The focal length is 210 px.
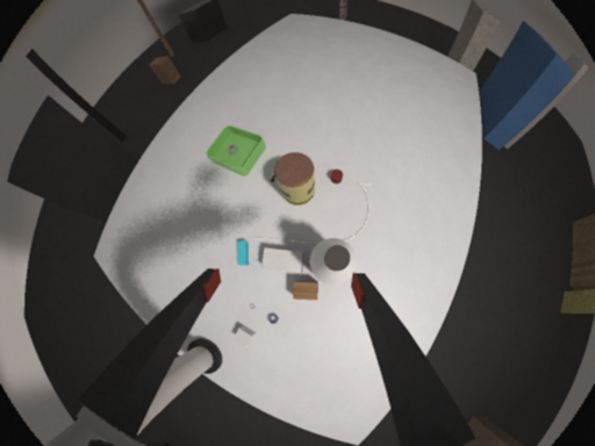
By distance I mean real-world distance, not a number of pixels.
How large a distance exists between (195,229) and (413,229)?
0.52 metres

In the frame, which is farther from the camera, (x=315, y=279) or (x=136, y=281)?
(x=136, y=281)

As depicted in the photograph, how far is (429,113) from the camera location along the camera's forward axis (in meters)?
0.50

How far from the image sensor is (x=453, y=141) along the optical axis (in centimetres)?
47.4

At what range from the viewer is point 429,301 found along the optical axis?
38.5 cm

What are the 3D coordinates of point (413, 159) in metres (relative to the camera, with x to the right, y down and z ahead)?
(0.299, -0.164, 0.470)

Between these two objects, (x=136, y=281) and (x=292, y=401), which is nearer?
(x=292, y=401)

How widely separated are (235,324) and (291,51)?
923mm

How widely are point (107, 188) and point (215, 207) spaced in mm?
1299

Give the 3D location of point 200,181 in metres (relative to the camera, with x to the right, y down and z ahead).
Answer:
(-0.257, -0.109, 0.509)

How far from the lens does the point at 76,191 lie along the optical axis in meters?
0.80

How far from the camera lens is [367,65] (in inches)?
22.61

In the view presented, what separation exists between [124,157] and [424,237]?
1738 mm

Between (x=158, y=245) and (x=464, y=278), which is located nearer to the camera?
(x=158, y=245)

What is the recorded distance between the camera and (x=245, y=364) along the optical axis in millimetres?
389

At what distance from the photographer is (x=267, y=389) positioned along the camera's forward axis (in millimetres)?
369

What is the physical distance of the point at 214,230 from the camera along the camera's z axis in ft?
1.55
